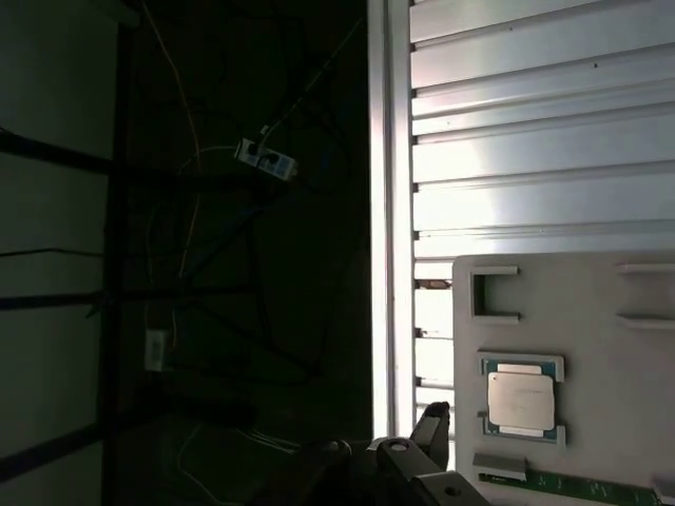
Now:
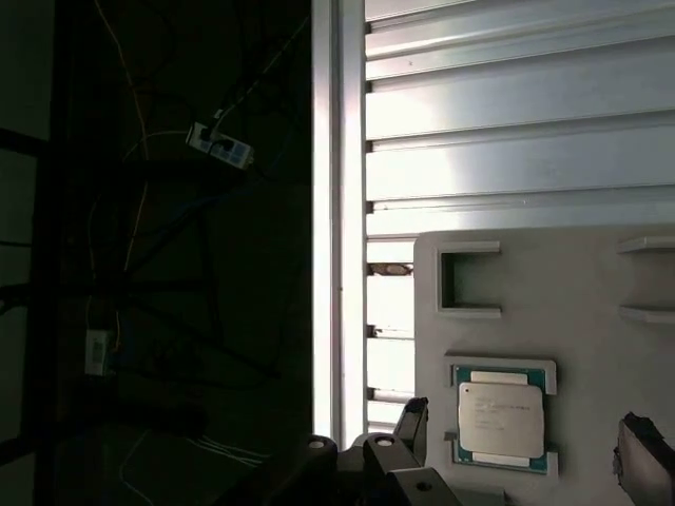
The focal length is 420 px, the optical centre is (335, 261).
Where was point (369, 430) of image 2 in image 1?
[417, 411]
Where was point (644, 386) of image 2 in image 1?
[631, 376]
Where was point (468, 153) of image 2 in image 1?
[498, 193]
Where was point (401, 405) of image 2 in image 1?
[442, 391]
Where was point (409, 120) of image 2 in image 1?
[448, 167]
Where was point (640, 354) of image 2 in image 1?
[628, 352]
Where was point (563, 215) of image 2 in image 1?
[569, 244]
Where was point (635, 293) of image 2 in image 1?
[624, 305]
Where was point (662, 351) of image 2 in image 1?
[644, 349]
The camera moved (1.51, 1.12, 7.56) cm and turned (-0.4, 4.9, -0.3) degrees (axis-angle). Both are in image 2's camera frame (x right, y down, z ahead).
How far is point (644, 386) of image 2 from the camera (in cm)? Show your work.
Same point in image 1: (631, 376)
Lens distortion: small
Without the rotation = (631, 376) rotated by (0.4, -4.9, 0.3) degrees = (579, 368)
Disparity in x = 579 - 644 = -65 px
Pixels from centre = 579 - 335 = 244 px
Depth = (focal length · move right - pixels from centre · move ahead) / disparity = (420 · 1.51 - 244 · 7.56) / (-65) = (634.2 - 1844.64) / (-65) = -1210.44 / (-65) = 18.6 cm
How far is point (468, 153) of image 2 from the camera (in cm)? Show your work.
Same point in image 1: (498, 193)
Lens distortion: small
Without the rotation = (498, 193) rotated by (0.4, -4.9, 0.3) degrees = (458, 193)
Disparity in y = 193 - 153 = 40 px
Pixels from centre = 193 - 261 = -68 px
Depth = (focal length · move down - pixels from centre · move ahead) / disparity = (420 · 1.12 - (-68) · 7.56) / 40 = (470.4 - (-514.08)) / 40 = 984.48 / 40 = 24.6 cm
